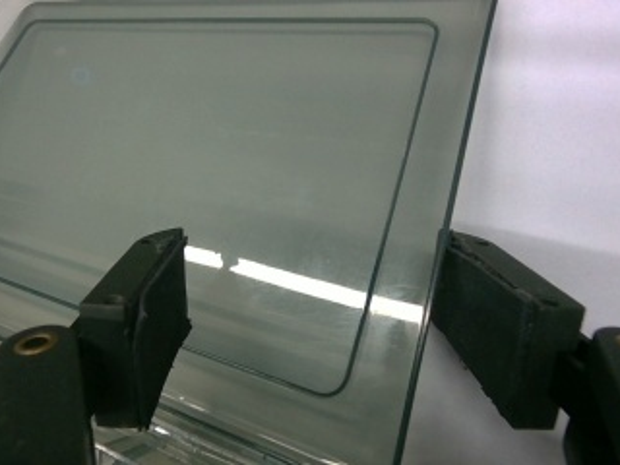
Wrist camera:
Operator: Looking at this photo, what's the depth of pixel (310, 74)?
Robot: 123 millimetres
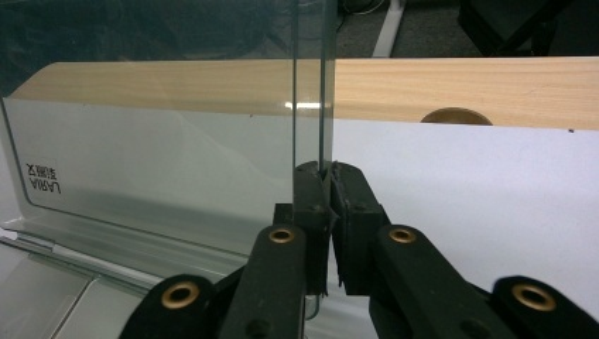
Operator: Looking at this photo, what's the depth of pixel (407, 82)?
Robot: 251 millimetres
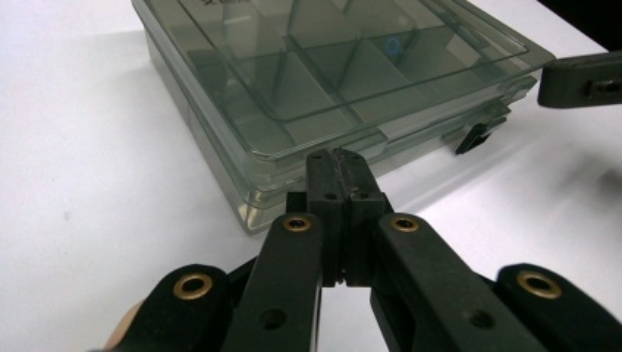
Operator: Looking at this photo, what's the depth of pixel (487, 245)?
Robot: 168 millimetres
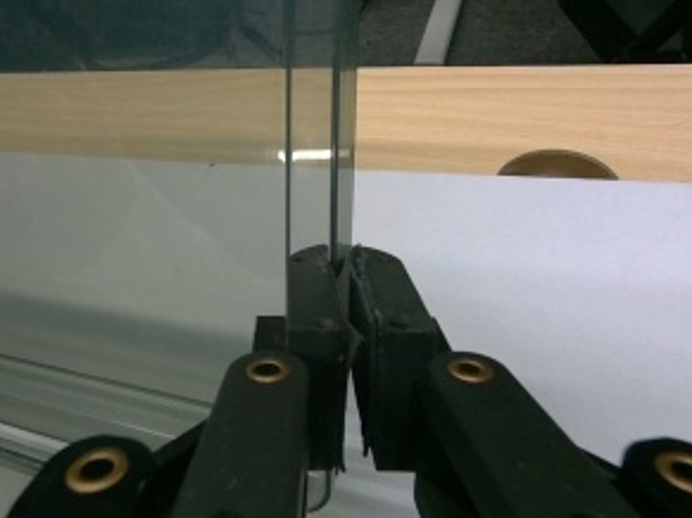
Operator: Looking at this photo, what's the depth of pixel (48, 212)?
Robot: 145 millimetres
